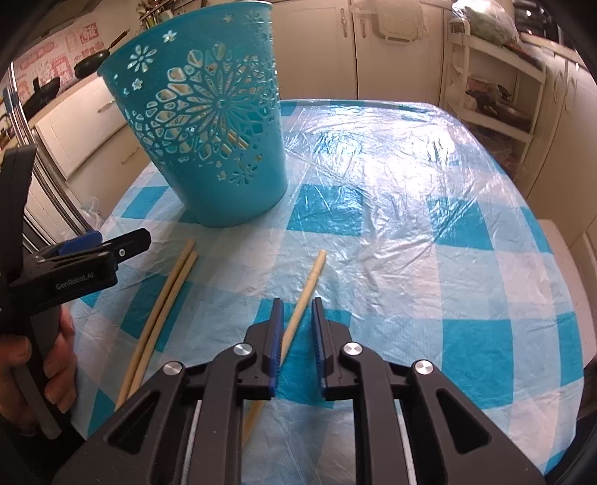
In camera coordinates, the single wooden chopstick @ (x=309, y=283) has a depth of 13.9 cm.
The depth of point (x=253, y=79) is 10.4 cm.
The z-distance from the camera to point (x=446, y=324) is 10.8 cm.
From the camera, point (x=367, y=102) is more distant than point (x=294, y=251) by 14.8 cm.
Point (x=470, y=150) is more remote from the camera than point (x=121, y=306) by 6.1 cm.
